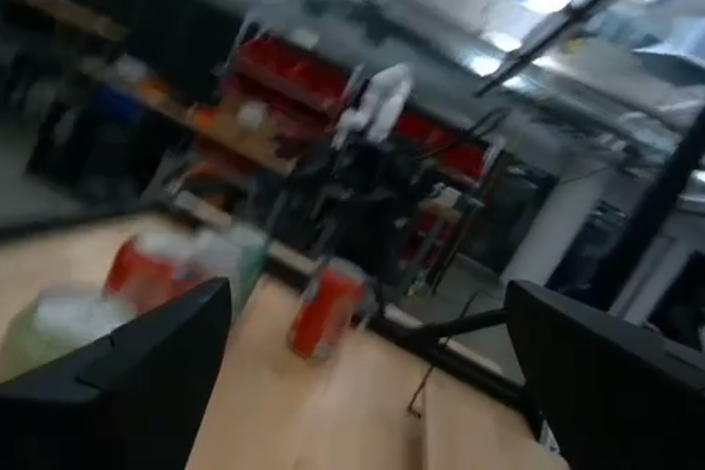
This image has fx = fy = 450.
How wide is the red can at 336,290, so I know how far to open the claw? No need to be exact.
Around 7cm
